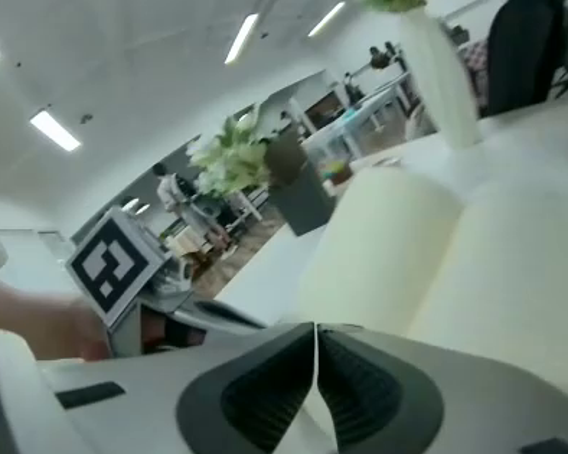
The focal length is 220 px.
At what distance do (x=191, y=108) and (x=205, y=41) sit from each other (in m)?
1.396

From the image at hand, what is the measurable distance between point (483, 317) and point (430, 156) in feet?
0.939

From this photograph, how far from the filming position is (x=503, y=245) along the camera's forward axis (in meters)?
0.116

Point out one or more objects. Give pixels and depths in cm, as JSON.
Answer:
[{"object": "notebook", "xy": [503, 270], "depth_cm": 10.5}]

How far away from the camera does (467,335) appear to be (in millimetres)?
100

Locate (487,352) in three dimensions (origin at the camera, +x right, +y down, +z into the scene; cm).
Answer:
(11.4, 7.7, 8.3)

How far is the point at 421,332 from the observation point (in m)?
0.130

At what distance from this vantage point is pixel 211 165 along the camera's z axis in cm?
36.2

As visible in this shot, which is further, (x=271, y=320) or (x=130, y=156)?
(x=130, y=156)

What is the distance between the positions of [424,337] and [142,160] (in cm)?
473.2

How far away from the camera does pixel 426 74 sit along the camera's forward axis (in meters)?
0.206

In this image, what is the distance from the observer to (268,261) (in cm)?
39.0

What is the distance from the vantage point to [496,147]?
0.620 ft

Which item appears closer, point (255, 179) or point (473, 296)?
point (473, 296)

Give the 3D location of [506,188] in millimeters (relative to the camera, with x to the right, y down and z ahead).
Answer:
(218, -36, 144)

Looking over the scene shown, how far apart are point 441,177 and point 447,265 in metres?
0.149

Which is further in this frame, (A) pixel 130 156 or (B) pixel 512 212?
(A) pixel 130 156

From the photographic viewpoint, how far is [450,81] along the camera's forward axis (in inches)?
7.54
